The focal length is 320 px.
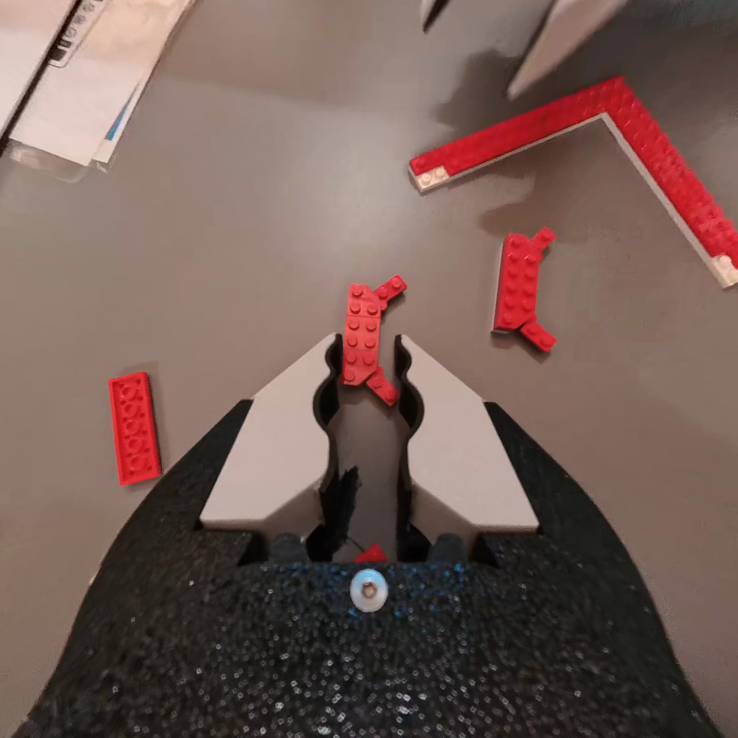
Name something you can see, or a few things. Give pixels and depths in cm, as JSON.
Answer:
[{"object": "red plate", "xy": [134, 428], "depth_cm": 14.2}, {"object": "red lego assembly", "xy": [361, 335], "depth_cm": 14.7}]

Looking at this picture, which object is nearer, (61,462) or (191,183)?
(61,462)

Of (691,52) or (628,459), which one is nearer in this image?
(628,459)

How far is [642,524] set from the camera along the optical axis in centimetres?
14.1

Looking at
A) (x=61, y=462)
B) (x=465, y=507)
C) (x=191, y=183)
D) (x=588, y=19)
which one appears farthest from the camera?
(x=191, y=183)

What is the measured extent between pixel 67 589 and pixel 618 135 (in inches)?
13.78

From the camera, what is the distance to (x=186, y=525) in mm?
62

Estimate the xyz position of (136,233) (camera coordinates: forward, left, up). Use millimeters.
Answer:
(164, 121, 71)

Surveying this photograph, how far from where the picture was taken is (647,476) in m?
0.145

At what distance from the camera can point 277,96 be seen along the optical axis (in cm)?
18.1

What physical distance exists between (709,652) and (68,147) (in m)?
0.389

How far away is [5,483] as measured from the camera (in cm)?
14.0

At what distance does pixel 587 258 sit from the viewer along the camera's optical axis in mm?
165

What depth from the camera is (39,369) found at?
150 millimetres

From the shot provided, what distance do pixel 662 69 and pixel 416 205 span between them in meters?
0.170

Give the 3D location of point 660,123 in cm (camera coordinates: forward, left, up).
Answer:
(18.0, -16.3, 13.8)

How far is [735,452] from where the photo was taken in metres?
0.147

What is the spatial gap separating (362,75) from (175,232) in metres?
0.140
